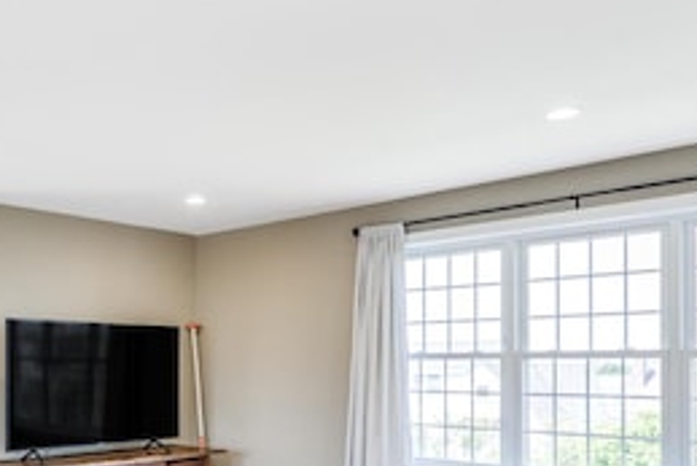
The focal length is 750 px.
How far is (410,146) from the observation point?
407 cm

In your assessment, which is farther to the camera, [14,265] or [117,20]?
[14,265]

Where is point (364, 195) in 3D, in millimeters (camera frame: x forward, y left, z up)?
(5093, -57, 214)

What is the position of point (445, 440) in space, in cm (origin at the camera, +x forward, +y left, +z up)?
(495, -59, -134)

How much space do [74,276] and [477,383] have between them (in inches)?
110

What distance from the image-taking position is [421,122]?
12.1 feet

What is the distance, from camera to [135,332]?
5.18 meters

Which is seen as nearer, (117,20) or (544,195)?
(117,20)

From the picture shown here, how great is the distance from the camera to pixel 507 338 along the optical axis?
486cm

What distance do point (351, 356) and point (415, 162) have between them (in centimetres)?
148

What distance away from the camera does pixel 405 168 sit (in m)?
4.48

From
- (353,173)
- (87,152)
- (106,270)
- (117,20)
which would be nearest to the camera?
(117,20)

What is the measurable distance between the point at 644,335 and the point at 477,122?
1604mm

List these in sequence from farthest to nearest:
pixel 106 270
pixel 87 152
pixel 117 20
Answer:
pixel 106 270 > pixel 87 152 > pixel 117 20

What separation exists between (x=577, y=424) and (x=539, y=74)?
2.21 m

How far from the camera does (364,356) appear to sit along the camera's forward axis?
16.6ft

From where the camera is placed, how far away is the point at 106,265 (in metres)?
5.36

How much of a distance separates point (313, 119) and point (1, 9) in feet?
5.16

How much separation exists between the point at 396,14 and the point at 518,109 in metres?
1.17

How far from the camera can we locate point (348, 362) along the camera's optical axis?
527cm

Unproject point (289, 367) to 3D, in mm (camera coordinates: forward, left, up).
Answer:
(5535, 444, -993)

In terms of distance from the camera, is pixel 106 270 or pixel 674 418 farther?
pixel 106 270

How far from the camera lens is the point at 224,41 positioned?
267 centimetres
